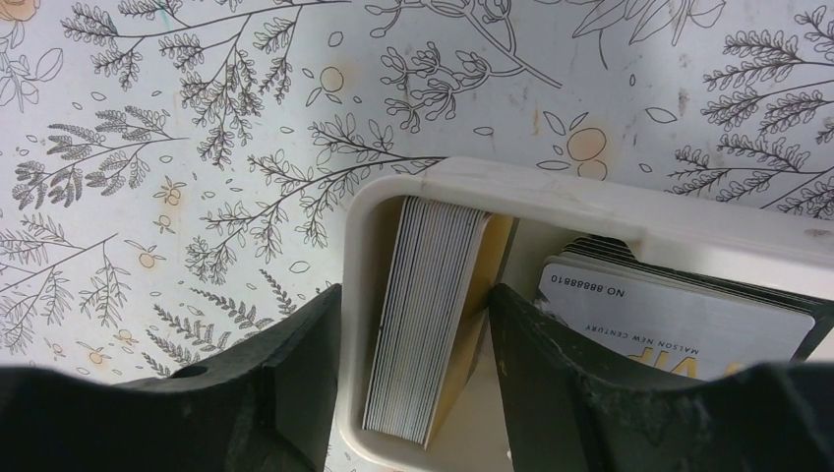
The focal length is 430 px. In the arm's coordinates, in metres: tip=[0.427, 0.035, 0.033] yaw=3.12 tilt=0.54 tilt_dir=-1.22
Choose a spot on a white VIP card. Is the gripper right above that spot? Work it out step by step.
White VIP card: pixel (693, 333)
Where the gripper would land: (418, 293)
Gap right in the picture ~ 0.087 m
Gap up in the picture ~ -0.002 m
Picture right, in the arm's axes = (cos(yaw), sin(yaw)) = (cos(3.12), sin(3.12)) = (-1.000, 0.022)
Picture up, in the arm's axes = (-sin(yaw), cos(yaw)) = (-0.022, -1.000)
Move = gap right * picture right + gap up * picture up = 0.087 * (-1.000, 0.022) + (-0.002) * (-0.022, -1.000) = (-0.087, 0.004) m
Target = tip + move = (0.427, 0.035) + (-0.087, 0.004) = (0.340, 0.039) m
Length of the move = sqrt((-0.087)**2 + 0.004**2) = 0.087 m
Lined up (within 0.02 m)? 0.087 >= 0.02, so no
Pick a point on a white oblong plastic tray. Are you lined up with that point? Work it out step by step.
White oblong plastic tray: pixel (740, 243)
Where the gripper would land: (418, 293)
Gap right in the picture ~ 0.080 m
Gap up in the picture ~ 0.037 m
Picture right, in the arm's axes = (cos(yaw), sin(yaw)) = (cos(3.12), sin(3.12)) = (-1.000, 0.022)
Picture up, in the arm's axes = (-sin(yaw), cos(yaw)) = (-0.022, -1.000)
Move = gap right * picture right + gap up * picture up = 0.080 * (-1.000, 0.022) + 0.037 * (-0.022, -1.000) = (-0.081, -0.035) m
Target = tip + move = (0.427, 0.035) + (-0.081, -0.035) = (0.346, 0.000) m
Length of the move = sqrt((-0.081)**2 + (-0.035)**2) = 0.088 m
Lined up (within 0.02 m)? 0.088 >= 0.02, so no
